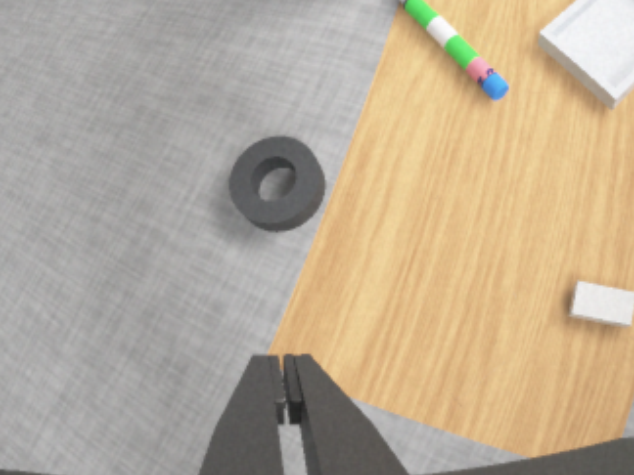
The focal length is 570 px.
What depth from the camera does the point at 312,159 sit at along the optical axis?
37.3 centimetres

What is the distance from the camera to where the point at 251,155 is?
1.263 feet

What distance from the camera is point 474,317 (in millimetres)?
338

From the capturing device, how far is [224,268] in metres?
0.385

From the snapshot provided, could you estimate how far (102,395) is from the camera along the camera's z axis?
376mm

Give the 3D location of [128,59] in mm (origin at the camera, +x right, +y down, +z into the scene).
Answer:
(-167, -158, 466)

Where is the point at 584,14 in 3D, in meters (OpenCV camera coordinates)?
(0.207, -0.159, 0.373)

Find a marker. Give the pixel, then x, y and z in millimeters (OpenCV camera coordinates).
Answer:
[452,43], at (100, -134, 379)

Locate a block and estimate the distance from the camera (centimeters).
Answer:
(601,303), 31.1 centimeters

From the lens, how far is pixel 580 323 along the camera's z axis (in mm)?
321

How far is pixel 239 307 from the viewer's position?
375mm

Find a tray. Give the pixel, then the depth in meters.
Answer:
(615, 34), 0.363 meters

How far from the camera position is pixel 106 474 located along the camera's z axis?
358mm
